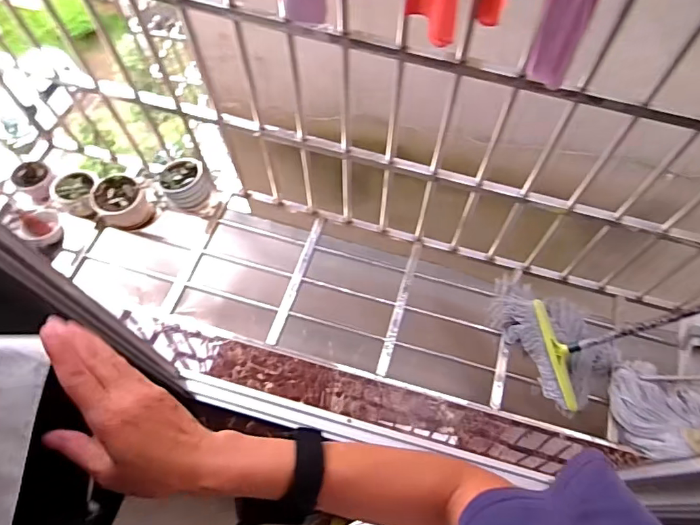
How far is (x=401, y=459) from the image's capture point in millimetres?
362

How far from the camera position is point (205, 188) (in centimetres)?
158.3

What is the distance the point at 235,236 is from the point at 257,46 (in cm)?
103.7

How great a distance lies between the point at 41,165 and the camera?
1.610 m

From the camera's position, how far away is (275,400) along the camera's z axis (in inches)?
47.96

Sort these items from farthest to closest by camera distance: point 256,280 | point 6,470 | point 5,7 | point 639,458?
point 256,280, point 5,7, point 639,458, point 6,470

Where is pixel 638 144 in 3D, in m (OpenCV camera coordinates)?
(0.598, -0.243, 0.966)

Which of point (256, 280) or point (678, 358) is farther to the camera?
point (256, 280)

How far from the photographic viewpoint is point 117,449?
0.324 m

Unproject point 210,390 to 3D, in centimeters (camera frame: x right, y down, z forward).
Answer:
(-34.4, 32.3, 121.2)

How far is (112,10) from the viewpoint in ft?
4.092

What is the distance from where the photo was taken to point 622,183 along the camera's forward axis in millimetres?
1085

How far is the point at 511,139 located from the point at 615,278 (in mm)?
647

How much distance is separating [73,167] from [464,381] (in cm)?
153.5

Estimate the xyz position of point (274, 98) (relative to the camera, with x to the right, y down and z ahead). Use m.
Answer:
(-0.176, -0.390, 1.194)

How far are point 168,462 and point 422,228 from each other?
1250 mm

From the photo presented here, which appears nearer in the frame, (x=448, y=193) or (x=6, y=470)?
(x=6, y=470)

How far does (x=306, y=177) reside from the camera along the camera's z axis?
1431mm

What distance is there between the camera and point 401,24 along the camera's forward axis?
91.7cm

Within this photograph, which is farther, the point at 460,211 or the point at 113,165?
the point at 113,165

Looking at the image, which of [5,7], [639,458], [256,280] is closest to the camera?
[639,458]

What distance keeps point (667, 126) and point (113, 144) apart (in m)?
1.599

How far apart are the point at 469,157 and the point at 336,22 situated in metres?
0.430
